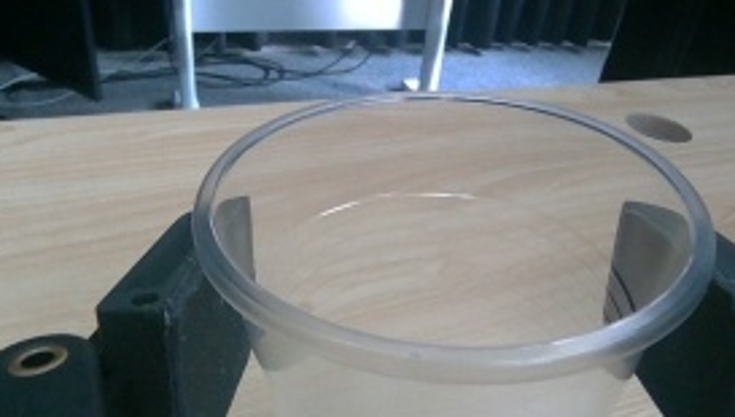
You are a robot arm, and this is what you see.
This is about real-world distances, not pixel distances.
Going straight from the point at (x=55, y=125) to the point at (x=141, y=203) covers 103 mm.
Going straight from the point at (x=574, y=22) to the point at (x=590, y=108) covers 2257 mm.
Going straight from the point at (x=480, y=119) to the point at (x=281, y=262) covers 43 mm.
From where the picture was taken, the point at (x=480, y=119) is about 99 mm away.
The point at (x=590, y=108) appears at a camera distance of 461 mm.
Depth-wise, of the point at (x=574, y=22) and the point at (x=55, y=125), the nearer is the point at (x=55, y=125).
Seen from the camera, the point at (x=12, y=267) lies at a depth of 244 mm.
